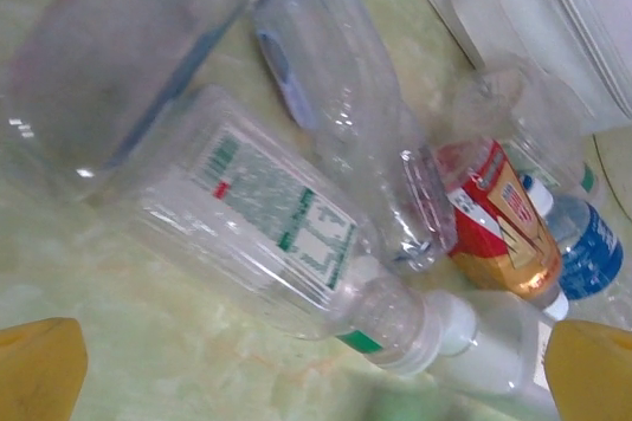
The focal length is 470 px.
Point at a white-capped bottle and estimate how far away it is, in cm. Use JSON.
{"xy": [323, 50], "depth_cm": 22.0}
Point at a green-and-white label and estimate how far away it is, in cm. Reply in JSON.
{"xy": [304, 225], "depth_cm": 17.1}
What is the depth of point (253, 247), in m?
0.16
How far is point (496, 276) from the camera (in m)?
0.27
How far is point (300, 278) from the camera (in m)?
0.17
